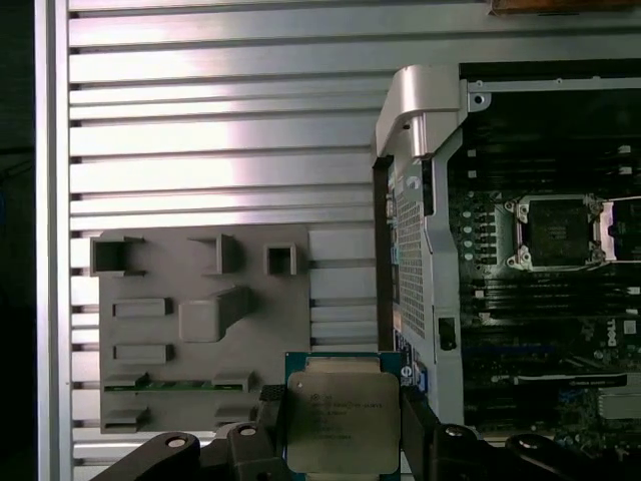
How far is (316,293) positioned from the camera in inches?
16.29

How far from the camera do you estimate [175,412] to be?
15.95 inches

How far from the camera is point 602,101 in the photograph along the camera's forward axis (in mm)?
272

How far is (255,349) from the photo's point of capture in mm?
407

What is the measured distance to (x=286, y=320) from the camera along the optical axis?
408mm

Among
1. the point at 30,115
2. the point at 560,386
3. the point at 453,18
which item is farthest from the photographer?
the point at 30,115

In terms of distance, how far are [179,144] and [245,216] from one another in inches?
4.16

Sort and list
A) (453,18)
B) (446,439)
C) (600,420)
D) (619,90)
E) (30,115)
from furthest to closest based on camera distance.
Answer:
(30,115) → (453,18) → (600,420) → (619,90) → (446,439)

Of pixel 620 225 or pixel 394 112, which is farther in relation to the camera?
pixel 620 225

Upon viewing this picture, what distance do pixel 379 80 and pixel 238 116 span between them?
15.4cm

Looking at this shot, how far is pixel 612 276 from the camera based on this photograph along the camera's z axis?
386 millimetres

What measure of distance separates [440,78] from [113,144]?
0.345 m

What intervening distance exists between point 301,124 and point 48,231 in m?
0.294

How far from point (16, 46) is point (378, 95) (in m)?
1.475

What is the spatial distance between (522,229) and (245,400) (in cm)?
32.4

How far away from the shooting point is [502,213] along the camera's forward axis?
39.1 centimetres

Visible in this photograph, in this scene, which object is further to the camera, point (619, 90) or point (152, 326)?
point (152, 326)

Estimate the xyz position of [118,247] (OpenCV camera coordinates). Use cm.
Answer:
(-20.6, 0.2, 40.8)

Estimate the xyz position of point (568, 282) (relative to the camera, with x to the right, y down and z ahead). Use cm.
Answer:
(24.5, 3.7, 38.6)

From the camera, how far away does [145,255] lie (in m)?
0.413

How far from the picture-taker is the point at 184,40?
0.426m

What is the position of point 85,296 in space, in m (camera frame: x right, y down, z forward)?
(-0.247, 0.055, 0.419)

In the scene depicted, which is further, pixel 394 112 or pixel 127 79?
pixel 127 79
